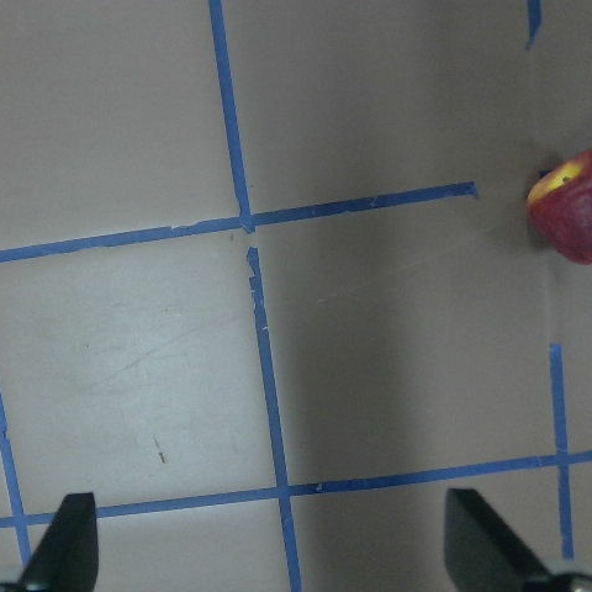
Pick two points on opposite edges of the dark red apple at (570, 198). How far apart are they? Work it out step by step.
Physical span ≈ 7.4 cm
Edge pixels: (570, 159), (570, 259)
Span in the image = 259 - 159 = 100 px
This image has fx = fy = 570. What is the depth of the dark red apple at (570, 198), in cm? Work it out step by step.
Distance = focal length · physical span / span in the image = 570 · 7.4 / 100 = 42.2 cm
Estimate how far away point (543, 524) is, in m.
0.495
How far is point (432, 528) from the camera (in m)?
0.501
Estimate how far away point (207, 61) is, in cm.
45.4
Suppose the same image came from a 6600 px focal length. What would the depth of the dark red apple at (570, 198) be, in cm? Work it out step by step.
Distance = focal length · physical span / span in the image = 6600 · 7.4 / 100 = 488.4 cm
